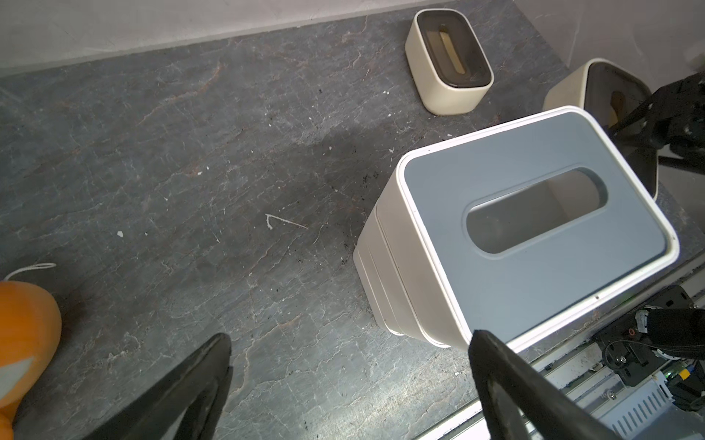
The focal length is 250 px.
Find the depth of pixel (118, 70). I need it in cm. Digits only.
44.2

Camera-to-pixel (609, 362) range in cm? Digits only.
35.7

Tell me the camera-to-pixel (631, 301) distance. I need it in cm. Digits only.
39.6

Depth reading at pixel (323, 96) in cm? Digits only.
47.1

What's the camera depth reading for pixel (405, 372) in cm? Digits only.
33.0

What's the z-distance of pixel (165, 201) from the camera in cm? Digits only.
37.2

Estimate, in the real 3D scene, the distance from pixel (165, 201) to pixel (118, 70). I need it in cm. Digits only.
27.2

